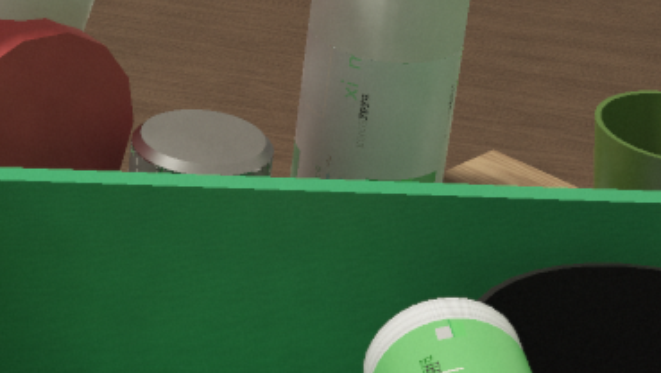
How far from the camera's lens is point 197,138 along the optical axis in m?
1.108

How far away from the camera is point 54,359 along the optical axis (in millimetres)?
1098

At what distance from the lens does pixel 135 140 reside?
3.625 feet

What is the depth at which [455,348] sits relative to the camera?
917 millimetres

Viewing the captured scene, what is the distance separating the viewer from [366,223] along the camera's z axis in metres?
1.090
